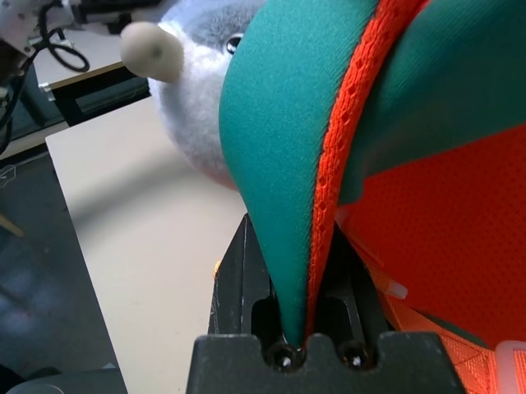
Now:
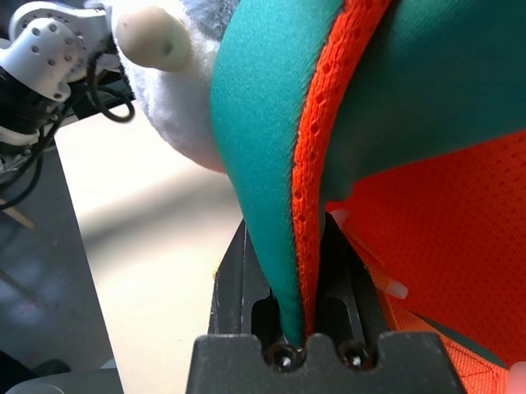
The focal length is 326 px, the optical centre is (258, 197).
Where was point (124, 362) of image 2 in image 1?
[123, 359]
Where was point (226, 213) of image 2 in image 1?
[220, 213]
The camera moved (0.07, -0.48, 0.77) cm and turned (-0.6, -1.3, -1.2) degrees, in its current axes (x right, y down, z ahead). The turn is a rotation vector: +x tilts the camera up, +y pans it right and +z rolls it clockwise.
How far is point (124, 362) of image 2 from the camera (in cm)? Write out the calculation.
Match in image 1: (123, 359)
Lens distortion: small
Without the rotation = (123, 359) rotated by (0.6, 1.3, 1.2) degrees = (129, 351)
Parallax in y = 351 - 362 = -11 px
Pixels from centre = 351 - 197 = 154 px
Depth = (focal length · move down - pixels from centre · move ahead) / parallax = (326 · (-0.48) - 154 · 0.77) / (-11) = (-156.48 - 118.58) / (-11) = -275.06 / (-11) = 25.0 cm
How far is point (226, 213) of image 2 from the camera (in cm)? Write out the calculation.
Match in image 1: (220, 213)
Lens distortion: small
Without the rotation = (220, 213) rotated by (0.6, 1.3, 1.2) degrees = (227, 209)
Parallax in y = 209 - 213 = -4 px, too small to triangulate
Estimated depth ≈ 35.5 cm
